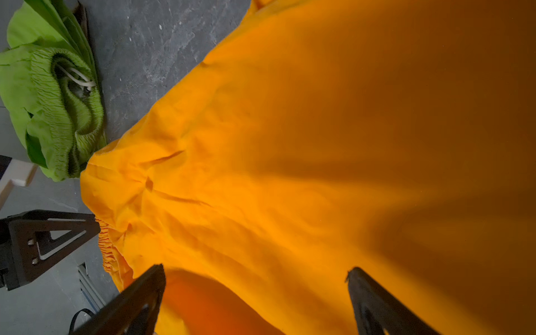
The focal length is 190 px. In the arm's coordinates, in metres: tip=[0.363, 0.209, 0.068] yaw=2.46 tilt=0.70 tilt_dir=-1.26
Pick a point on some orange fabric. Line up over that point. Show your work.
Orange fabric: at (339, 147)
Where the gripper would land: (288, 243)
Gap right in the image: about 0.028 m
Gap up in the image: about 0.060 m
Image right, in the arm's axes = (cos(yaw), sin(yaw)) = (cos(2.46), sin(2.46)) = (-0.777, 0.630)
Image up, in the arm's axes = (-sin(yaw), cos(yaw)) = (-0.630, -0.777)
Move = gap right * image right + gap up * image up = 0.028 * (-0.777, 0.630) + 0.060 * (-0.630, -0.777) = (-0.060, -0.029) m
Goal = tip + move = (0.363, 0.209) + (-0.060, -0.029) = (0.303, 0.180) m
Length of the move = sqrt((-0.060)^2 + (-0.029)^2) = 0.067 m
Lined up to begin with (within 0.02 m)? 0.067 >= 0.02, so no
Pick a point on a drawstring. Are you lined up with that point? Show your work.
Drawstring: at (88, 84)
Where the gripper would land: (288, 243)
Gap right in the image: about -0.336 m
Gap up in the image: about 0.150 m
Image right, in the arm's axes = (cos(yaw), sin(yaw)) = (cos(2.46), sin(2.46)) = (-0.777, 0.630)
Image up, in the arm's axes = (-sin(yaw), cos(yaw)) = (-0.630, -0.777)
Move = gap right * image right + gap up * image up = -0.336 * (-0.777, 0.630) + 0.150 * (-0.630, -0.777) = (0.167, -0.328) m
Goal = tip + move = (0.363, 0.209) + (0.167, -0.328) = (0.530, -0.119) m
Length of the move = sqrt(0.167^2 + (-0.328)^2) = 0.368 m
Lined up (within 0.02 m)? 0.368 >= 0.02, so no
